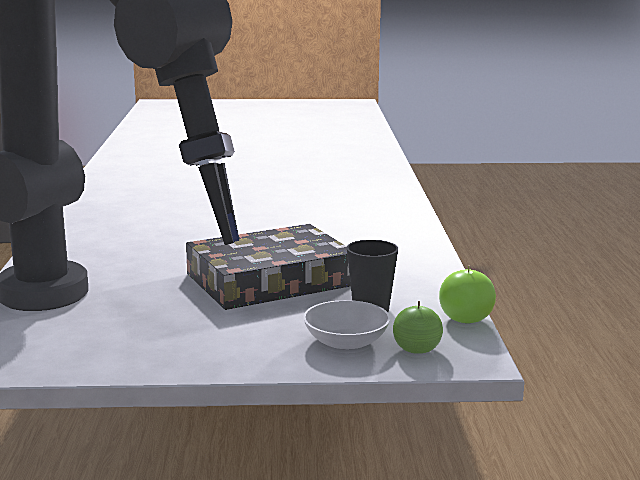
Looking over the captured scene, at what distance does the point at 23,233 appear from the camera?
133.1 centimetres

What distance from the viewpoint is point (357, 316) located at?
1.285 m

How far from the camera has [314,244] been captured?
145.9 centimetres

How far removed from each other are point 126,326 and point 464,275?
0.474 meters

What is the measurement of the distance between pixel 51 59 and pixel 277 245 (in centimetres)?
43.5

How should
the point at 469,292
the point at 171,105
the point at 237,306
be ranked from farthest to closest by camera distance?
the point at 171,105
the point at 237,306
the point at 469,292

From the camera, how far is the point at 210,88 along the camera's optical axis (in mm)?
2950

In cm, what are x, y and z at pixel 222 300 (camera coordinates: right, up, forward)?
(-14.2, -8.8, 135.1)

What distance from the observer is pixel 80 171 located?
53.37 inches

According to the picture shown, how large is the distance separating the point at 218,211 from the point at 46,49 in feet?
1.136

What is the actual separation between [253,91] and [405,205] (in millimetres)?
1237

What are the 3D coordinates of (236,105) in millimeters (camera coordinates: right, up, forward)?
(-257, 414, 2862)

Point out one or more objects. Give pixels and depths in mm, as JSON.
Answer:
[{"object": "bowl", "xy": [346, 323], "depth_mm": 1283}]

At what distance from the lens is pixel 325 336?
119.5cm

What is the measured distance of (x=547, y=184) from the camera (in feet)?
17.798

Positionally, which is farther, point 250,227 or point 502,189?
point 502,189

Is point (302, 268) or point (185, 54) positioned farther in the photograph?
point (302, 268)

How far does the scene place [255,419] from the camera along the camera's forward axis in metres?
2.845
